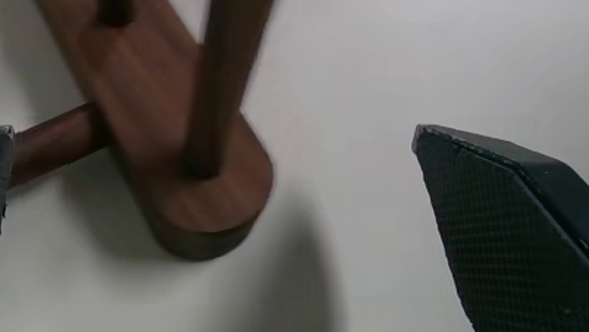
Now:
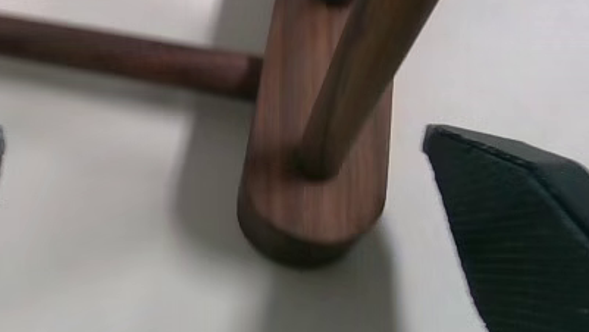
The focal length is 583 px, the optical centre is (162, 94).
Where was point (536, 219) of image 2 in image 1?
on the gripper
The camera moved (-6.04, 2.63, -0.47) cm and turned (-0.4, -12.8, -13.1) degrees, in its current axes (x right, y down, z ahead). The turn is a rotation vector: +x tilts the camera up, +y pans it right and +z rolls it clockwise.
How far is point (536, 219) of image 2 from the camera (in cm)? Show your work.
Match in image 1: it moves with the camera, so can't triangulate
Depth by eye ≈ 7.0 cm
